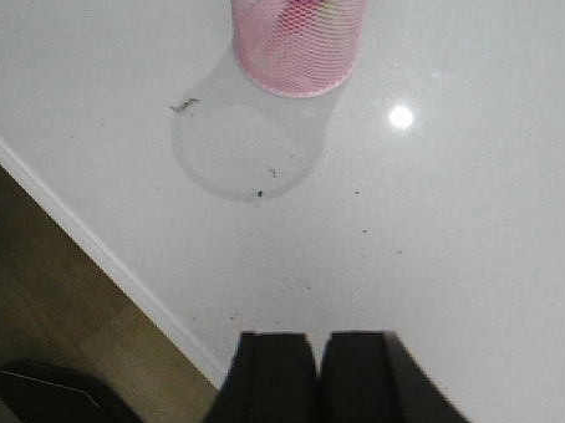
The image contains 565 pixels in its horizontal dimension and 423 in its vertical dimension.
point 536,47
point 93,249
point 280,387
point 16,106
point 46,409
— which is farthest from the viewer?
point 46,409

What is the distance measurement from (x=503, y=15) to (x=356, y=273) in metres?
0.211

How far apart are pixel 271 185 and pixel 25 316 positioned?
90.4 centimetres

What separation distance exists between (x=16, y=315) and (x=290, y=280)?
3.034 ft

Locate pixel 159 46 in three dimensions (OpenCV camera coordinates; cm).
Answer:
(-7.8, -10.5, 39.5)

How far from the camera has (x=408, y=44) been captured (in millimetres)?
402

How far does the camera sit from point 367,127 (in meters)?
0.378

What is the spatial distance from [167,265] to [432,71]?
0.681 feet

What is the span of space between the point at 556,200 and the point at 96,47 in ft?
0.981

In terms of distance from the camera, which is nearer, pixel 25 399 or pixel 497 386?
pixel 497 386

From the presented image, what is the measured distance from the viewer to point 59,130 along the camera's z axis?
37.1 cm

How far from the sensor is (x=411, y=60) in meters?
0.397

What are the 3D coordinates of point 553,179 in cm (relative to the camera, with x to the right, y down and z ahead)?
(16.5, -1.9, 36.8)

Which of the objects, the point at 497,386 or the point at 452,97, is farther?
the point at 452,97

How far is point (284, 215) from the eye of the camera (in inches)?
13.99

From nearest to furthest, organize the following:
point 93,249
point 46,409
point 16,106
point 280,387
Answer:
1. point 280,387
2. point 93,249
3. point 16,106
4. point 46,409

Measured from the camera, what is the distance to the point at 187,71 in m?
0.389

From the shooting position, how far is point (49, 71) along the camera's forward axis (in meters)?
0.386

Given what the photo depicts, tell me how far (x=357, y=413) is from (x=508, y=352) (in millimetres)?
266

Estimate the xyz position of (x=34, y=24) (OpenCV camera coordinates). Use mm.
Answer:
(-156, -118, 398)

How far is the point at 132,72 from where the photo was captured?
15.26 inches

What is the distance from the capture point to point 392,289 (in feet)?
1.118

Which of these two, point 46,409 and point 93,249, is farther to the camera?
point 46,409
